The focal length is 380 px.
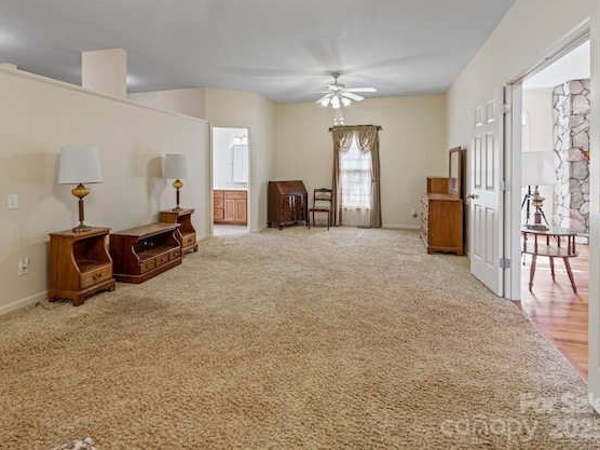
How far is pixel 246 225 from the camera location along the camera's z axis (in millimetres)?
8695

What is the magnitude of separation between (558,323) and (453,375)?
4.71 ft

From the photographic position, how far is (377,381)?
83.6 inches

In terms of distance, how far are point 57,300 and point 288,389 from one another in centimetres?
257

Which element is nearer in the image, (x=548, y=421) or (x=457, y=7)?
(x=548, y=421)

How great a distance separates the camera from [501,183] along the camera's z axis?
3612 mm

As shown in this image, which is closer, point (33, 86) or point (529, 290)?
point (33, 86)

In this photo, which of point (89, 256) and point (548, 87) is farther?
point (548, 87)

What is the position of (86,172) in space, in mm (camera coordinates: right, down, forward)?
(-1940, -481, 3410)

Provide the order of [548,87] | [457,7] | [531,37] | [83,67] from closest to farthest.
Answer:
1. [531,37]
2. [457,7]
3. [83,67]
4. [548,87]

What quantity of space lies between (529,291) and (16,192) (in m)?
4.83

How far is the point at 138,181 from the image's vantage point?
193 inches

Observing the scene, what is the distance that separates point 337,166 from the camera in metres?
8.42

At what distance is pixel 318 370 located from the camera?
224 cm

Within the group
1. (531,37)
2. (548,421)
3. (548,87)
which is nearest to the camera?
(548,421)

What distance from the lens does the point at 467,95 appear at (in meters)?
5.60

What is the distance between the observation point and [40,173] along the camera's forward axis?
3.41 m

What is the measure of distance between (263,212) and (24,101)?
206 inches

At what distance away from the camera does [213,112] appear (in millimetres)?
7052

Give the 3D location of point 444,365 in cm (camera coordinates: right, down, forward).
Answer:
(86, 84, 231)

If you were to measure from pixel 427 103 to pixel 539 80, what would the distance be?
200cm

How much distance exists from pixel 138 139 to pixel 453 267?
4288 mm

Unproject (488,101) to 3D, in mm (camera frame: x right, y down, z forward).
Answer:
(1909, -1249, 3963)
